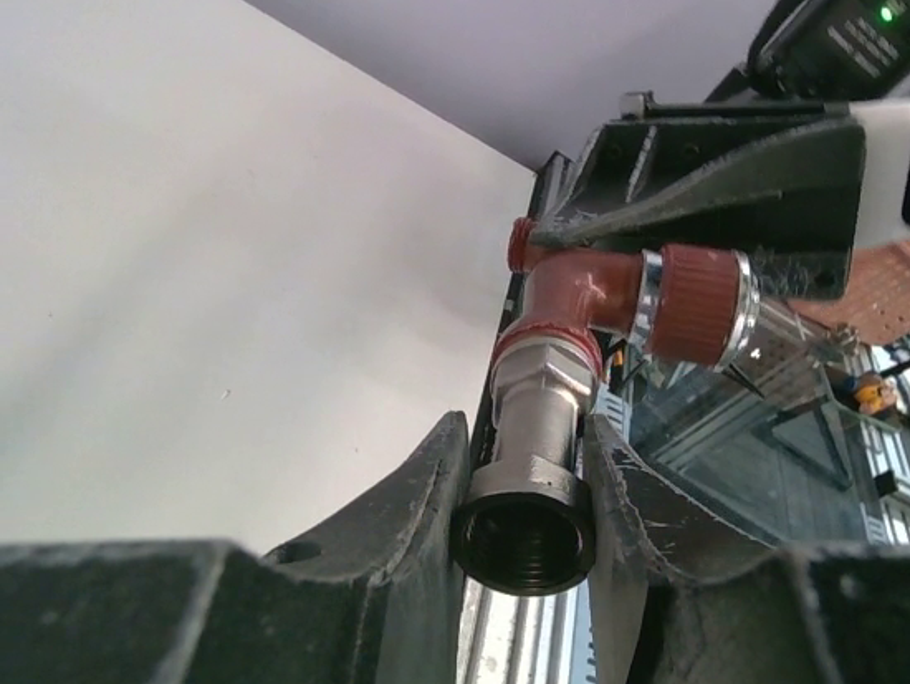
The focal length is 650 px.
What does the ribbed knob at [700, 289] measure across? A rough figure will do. Somewhere near 2 cm.
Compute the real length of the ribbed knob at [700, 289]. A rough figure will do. Estimated 3 cm.
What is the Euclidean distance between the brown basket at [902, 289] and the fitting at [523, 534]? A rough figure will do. I get 90 cm.
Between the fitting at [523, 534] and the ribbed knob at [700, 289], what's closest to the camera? The fitting is in front.
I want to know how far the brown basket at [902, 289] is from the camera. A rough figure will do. Roughly 87 cm.
